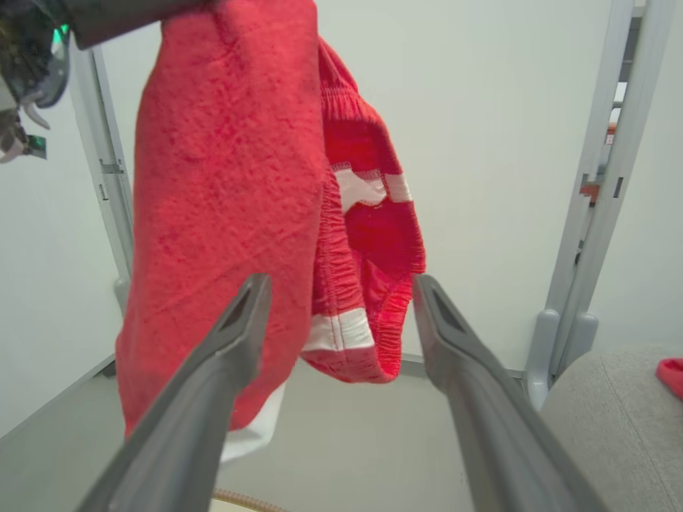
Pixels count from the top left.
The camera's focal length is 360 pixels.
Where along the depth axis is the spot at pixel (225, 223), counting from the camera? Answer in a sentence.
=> I'd estimate 13.5 centimeters.
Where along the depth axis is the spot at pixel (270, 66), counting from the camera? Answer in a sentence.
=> I'd estimate 13.4 centimeters.
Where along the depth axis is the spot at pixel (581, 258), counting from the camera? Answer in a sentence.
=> I'd estimate 62.9 centimeters.
